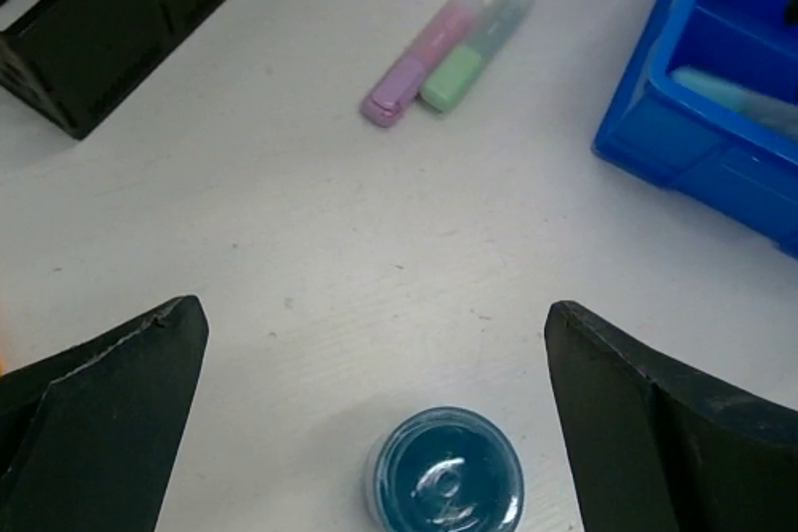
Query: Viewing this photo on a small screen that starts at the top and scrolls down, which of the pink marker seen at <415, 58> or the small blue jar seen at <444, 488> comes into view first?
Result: the pink marker
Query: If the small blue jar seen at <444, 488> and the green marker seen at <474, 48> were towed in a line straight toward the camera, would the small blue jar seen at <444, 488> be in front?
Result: yes
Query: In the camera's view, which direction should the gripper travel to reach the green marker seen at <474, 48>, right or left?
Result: right
